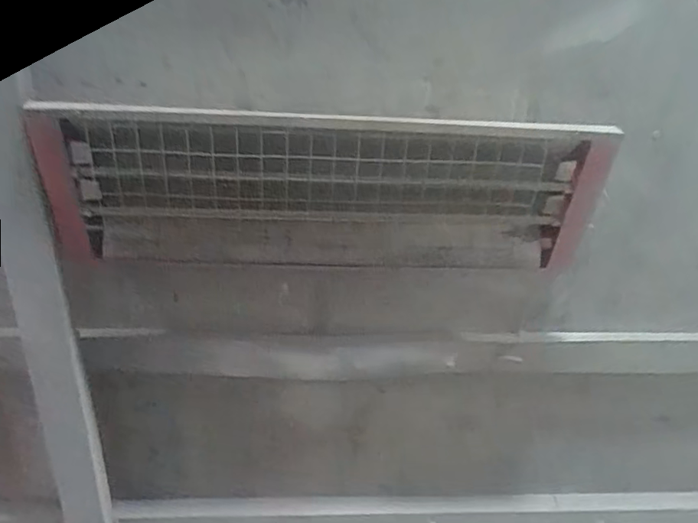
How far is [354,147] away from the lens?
2.065 feet

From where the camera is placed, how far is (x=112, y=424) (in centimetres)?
89.5

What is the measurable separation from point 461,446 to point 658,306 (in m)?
0.37

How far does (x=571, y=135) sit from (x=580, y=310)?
0.34 m

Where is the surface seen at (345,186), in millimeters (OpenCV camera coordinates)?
(-4, -83, 665)

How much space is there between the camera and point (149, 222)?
0.69 meters

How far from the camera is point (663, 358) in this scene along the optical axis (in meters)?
0.90

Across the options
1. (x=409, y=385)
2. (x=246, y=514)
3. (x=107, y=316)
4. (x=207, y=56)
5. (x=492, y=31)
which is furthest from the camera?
(x=246, y=514)

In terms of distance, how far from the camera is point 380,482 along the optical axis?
3.256 feet

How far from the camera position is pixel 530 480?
102.6cm

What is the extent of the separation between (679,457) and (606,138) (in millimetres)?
672

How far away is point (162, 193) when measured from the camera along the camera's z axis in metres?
0.66

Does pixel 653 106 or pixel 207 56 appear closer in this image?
pixel 207 56

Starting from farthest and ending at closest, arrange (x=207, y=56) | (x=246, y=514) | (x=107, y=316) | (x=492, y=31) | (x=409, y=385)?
(x=246, y=514)
(x=409, y=385)
(x=107, y=316)
(x=492, y=31)
(x=207, y=56)

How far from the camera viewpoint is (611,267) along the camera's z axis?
0.87 metres

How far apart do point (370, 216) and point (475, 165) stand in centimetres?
13.3

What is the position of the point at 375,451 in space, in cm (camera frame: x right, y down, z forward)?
(4.2, 30.4, 95.4)

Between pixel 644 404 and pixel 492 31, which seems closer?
pixel 492 31

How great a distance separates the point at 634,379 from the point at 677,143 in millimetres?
373

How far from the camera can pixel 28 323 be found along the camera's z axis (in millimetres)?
749

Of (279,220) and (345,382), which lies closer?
(279,220)

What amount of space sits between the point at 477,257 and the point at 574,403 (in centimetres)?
35.6

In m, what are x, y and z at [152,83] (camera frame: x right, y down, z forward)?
(-0.222, -0.201, 0.675)
